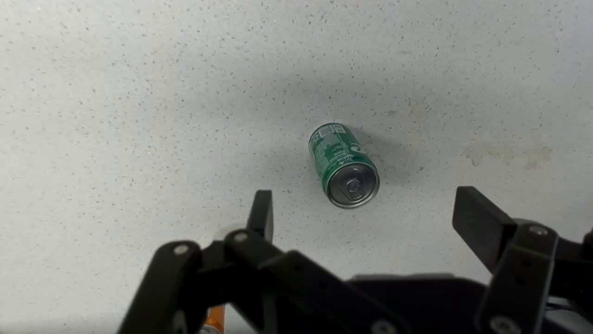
What's the minimum gripper opening that fits around the can?
(A) 5.1 cm
(B) 9.0 cm
A
What's the camera's distance to the can?
(A) 21.0 cm
(B) 33.9 cm
(C) 8.1 cm
(D) 13.0 cm
B
